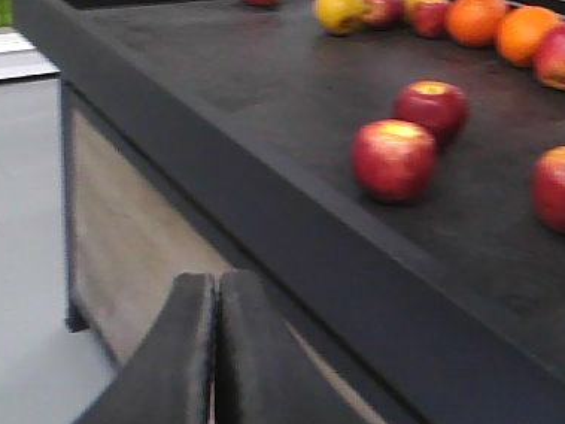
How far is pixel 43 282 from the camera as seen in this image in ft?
5.725

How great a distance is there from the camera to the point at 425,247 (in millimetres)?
671

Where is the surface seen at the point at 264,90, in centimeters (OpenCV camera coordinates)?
(-2.5, -16.7, 100.3)

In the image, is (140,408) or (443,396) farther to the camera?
(443,396)

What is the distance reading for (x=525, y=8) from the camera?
1155 millimetres

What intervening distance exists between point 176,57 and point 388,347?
27.17 inches

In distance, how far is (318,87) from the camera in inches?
40.55

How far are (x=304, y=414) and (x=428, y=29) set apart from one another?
1.270 m

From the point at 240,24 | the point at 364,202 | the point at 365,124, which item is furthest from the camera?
the point at 240,24

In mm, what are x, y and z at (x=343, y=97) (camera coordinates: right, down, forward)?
(82, -155, 1001)

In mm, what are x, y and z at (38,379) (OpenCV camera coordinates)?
(-484, 331, 1463)

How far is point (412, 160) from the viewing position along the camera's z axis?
701 mm

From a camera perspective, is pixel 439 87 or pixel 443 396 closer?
pixel 443 396

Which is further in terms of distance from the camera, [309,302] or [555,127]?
[555,127]

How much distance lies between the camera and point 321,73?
3.557ft

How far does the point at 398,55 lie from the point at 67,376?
0.893 meters

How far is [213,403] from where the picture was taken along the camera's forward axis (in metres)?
0.106

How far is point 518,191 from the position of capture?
0.783 meters

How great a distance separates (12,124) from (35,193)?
56.5 centimetres

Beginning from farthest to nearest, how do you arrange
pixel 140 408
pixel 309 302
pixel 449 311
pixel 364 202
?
pixel 364 202 > pixel 309 302 > pixel 449 311 > pixel 140 408

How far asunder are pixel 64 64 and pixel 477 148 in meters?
0.603

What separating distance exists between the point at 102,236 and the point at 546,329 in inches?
35.13

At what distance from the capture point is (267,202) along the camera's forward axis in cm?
65.0
